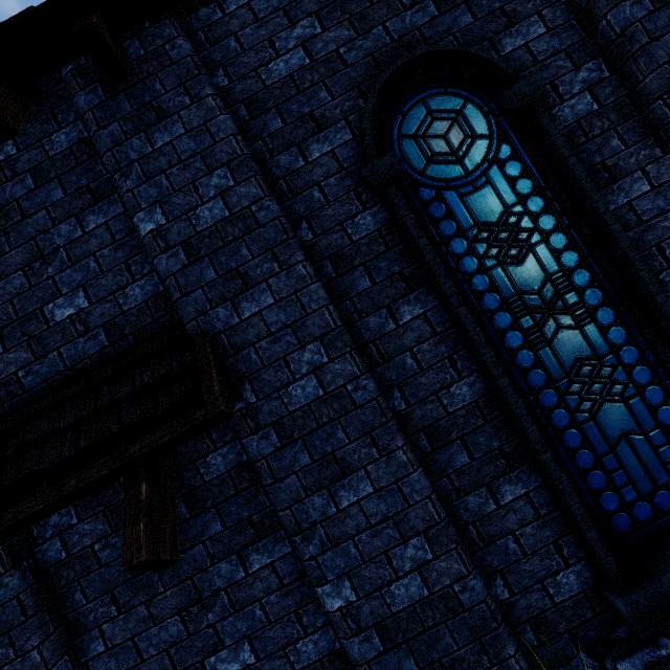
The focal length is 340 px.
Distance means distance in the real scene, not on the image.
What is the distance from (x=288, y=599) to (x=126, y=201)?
3.22m

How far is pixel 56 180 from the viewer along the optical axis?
2.81m

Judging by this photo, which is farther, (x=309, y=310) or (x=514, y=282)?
(x=514, y=282)

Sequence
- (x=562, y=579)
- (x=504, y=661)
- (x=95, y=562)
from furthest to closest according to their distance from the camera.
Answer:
(x=95, y=562)
(x=562, y=579)
(x=504, y=661)

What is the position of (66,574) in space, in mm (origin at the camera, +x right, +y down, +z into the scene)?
(-2057, 1833, 2566)

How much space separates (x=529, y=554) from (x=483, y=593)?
478 mm

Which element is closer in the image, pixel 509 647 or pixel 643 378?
pixel 509 647

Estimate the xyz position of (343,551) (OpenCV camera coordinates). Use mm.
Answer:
(60, 1467, 2273)

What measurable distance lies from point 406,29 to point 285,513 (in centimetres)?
387

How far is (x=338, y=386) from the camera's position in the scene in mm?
2355

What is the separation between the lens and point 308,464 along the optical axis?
233 cm

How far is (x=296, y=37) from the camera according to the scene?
9.17 ft

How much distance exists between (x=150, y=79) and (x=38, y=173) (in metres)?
1.25

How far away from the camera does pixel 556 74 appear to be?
266 centimetres

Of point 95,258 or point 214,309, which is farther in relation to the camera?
point 95,258

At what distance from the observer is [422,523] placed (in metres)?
2.26

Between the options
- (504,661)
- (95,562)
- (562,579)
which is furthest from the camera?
(95,562)

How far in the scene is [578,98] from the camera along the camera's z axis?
2.63m

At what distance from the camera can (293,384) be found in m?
2.37

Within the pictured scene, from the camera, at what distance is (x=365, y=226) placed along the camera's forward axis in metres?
2.65

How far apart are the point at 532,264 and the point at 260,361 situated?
7.20 feet

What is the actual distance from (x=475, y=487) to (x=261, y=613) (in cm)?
184

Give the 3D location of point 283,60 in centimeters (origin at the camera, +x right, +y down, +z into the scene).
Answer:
(-43, -228, 279)
